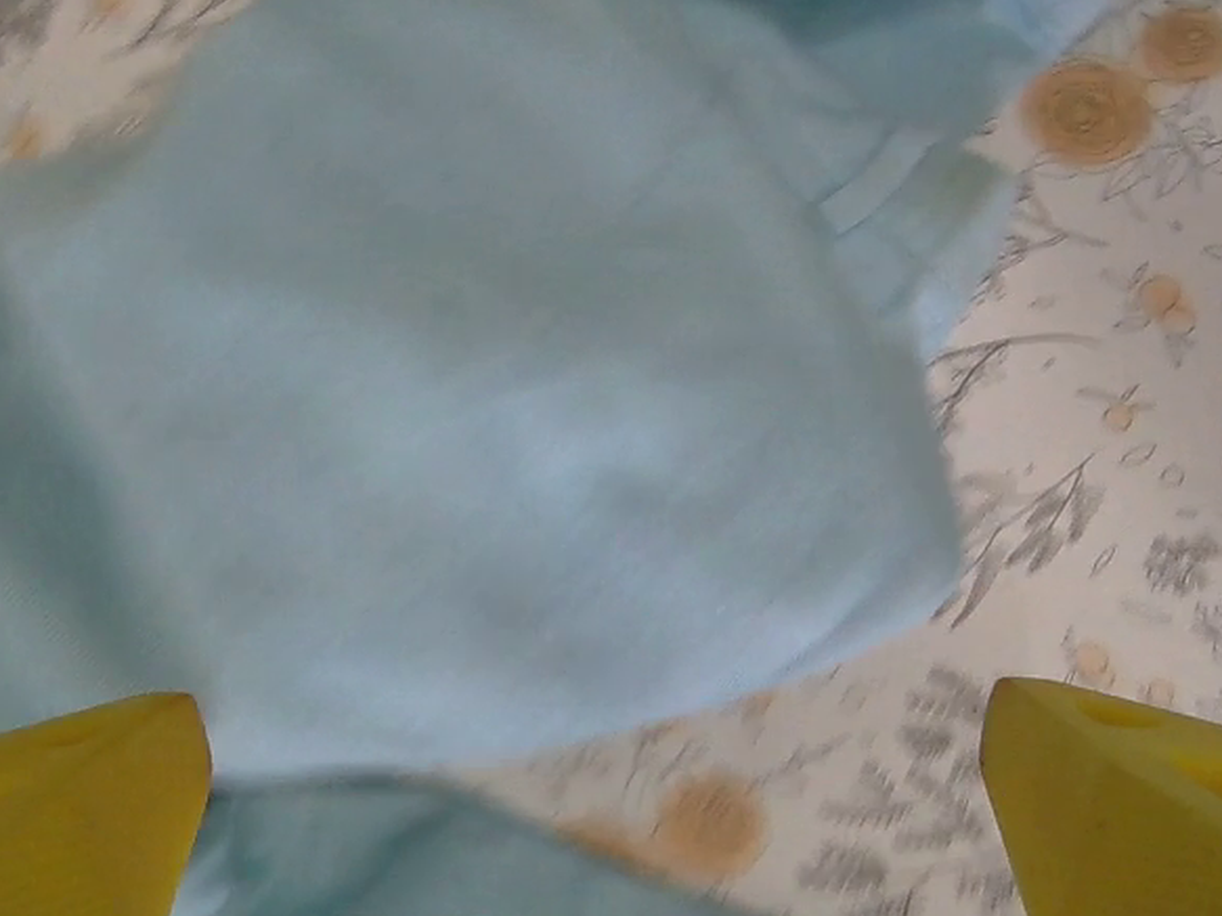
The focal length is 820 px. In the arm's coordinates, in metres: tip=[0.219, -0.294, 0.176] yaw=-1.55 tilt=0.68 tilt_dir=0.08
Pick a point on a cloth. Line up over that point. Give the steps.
Cloth: at (420, 485)
Where the gripper would land: (605, 673)
Error right in the picture ≈ -0.036 m
Error up in the picture ≈ 0.039 m
Picture right, in the arm's axes = (cos(yaw), sin(yaw)) = (cos(-1.55), sin(-1.55)) = (0.021, -1.000)
Picture up, in the arm's axes = (-sin(yaw), cos(yaw)) = (1.000, 0.021)
Move = error right × picture right + error up × picture up = -0.036 × (0.021, -1.000) + 0.039 × (1.000, 0.021) = (0.038, 0.037) m
Target = tip + move = (0.219, -0.294) + (0.038, 0.037) = (0.257, -0.257) m
Distance to move = √(0.038² + 0.037²) = 0.053 m
Already lined up (within 0.02 m)? 0.053 ≥ 0.02, so no
